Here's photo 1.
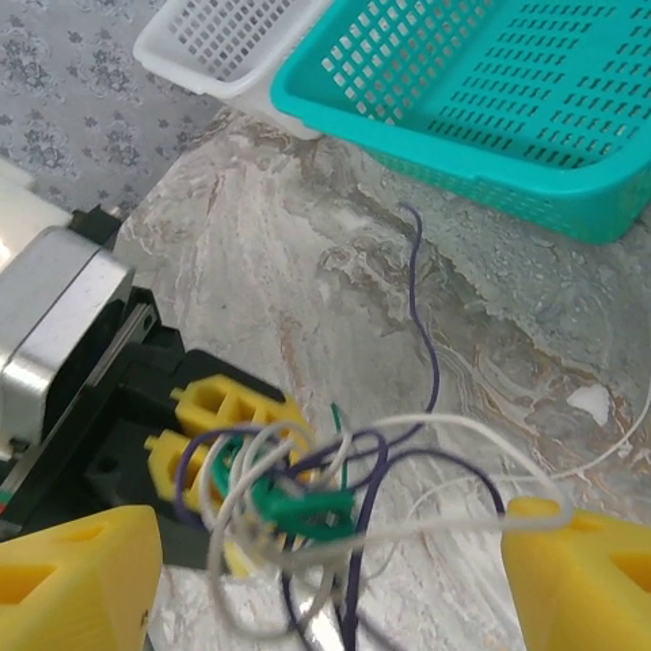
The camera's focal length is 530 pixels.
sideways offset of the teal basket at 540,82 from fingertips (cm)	right 15.4
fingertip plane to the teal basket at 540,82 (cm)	34.3
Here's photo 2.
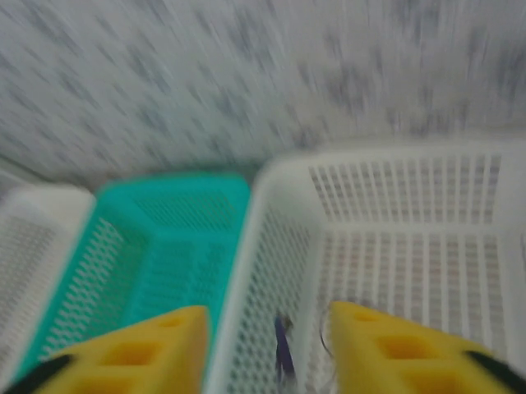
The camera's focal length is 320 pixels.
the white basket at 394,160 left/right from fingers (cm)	right 11.7
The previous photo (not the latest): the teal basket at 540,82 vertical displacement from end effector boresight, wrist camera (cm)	up 7.0
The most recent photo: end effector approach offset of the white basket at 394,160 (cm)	20.5
